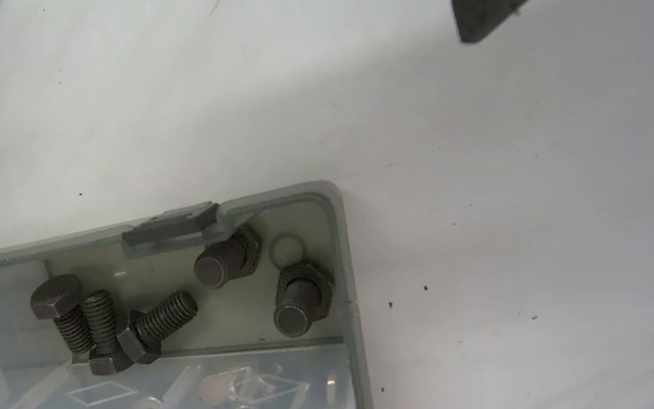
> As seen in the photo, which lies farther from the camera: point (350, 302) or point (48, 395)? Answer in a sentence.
I'd go with point (48, 395).
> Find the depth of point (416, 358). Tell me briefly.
0.203 m.
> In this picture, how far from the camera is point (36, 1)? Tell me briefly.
0.196 m or so.
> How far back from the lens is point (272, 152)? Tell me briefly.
Depth: 0.196 m.
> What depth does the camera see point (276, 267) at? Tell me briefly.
Roughly 0.201 m.
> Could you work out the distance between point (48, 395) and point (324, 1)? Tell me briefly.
Roughly 0.186 m.
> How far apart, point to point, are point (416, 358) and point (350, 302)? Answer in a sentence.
It's about 0.065 m.
